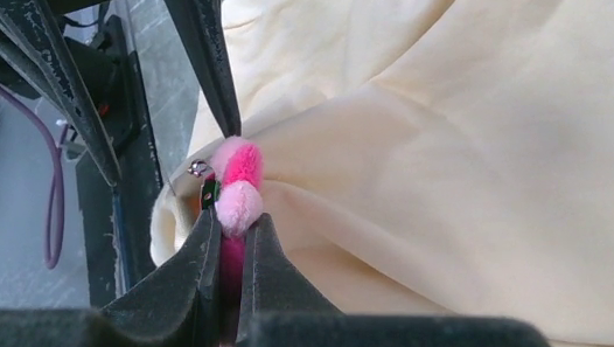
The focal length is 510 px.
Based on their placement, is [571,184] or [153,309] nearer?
[153,309]

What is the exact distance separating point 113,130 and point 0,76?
11.3cm

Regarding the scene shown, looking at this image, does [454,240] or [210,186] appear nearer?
[210,186]

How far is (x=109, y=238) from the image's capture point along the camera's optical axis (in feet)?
1.483

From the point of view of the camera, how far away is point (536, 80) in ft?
0.796

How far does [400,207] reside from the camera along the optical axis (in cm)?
25.4

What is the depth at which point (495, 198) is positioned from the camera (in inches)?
9.34

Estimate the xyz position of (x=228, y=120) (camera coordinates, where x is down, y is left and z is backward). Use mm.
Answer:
(-17, 26, -161)

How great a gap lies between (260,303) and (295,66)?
0.287 m

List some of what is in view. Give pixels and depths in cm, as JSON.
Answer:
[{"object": "brooch", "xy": [236, 187], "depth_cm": 13.4}]

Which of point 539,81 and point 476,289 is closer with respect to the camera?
point 476,289

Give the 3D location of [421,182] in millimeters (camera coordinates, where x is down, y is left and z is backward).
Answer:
(4, -56, -256)

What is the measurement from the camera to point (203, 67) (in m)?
0.158

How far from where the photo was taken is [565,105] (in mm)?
232

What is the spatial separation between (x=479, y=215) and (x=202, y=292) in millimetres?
181

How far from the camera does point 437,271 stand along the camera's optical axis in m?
0.228

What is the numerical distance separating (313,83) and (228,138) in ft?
0.606

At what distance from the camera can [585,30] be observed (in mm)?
235
